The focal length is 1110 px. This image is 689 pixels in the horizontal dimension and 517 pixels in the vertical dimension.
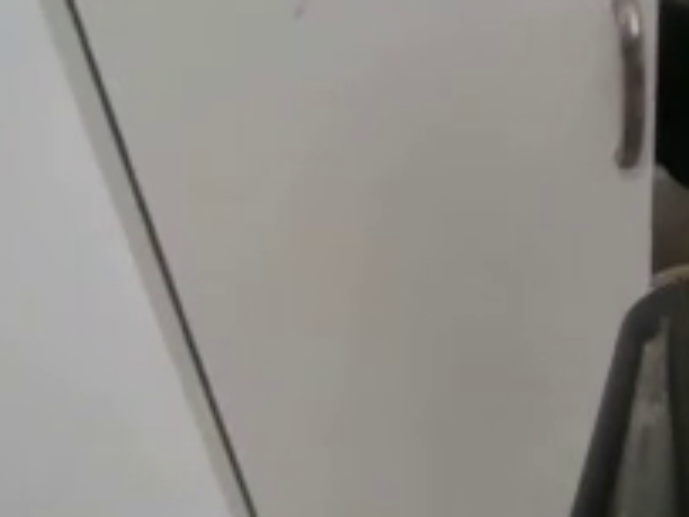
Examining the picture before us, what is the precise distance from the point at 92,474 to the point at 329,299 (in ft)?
1.76

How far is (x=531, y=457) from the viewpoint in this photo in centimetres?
69.2

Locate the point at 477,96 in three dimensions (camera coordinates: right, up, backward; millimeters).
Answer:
(64, 76, -529)

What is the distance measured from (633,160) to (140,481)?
2.131ft

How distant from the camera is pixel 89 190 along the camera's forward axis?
868 millimetres

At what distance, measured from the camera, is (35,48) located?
0.80 meters

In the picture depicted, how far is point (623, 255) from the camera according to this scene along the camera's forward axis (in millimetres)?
604

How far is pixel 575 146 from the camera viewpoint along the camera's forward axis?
0.56m

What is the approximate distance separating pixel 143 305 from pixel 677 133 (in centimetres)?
45.8

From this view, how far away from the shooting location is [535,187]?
56.5cm

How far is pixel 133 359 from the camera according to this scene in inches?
38.31

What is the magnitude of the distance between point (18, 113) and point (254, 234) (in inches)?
13.61

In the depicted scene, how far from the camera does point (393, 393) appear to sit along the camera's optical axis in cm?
63.0

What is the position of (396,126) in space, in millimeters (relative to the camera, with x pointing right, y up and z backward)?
(26, 61, -529)

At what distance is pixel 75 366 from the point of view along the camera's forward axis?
0.97 metres

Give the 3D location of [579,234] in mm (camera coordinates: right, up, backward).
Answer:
(126, 14, -590)
